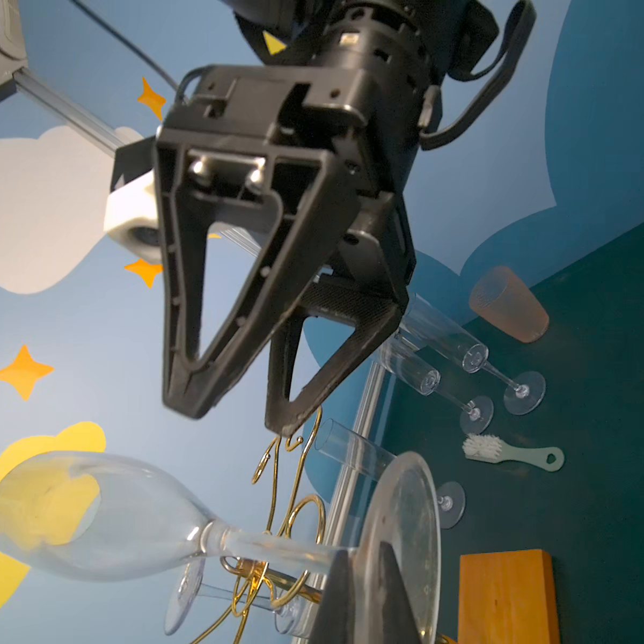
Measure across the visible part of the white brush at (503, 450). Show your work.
Physical size: about 15.3 cm
Endpoints: (463, 444), (564, 461)
Size in pixels = sqrt((564 - 463)^2 + (461 - 444)^2) = 102 px
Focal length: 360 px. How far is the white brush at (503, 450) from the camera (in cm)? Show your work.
Distance = focal length * physical size / size in pixels = 360 * 15.3 / 102 = 54.0 cm
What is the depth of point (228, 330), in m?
0.105
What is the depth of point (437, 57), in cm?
14.7
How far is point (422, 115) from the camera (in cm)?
14.2
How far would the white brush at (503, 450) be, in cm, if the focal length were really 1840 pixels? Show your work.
Distance = focal length * physical size / size in pixels = 1840 * 15.3 / 102 = 276.0 cm
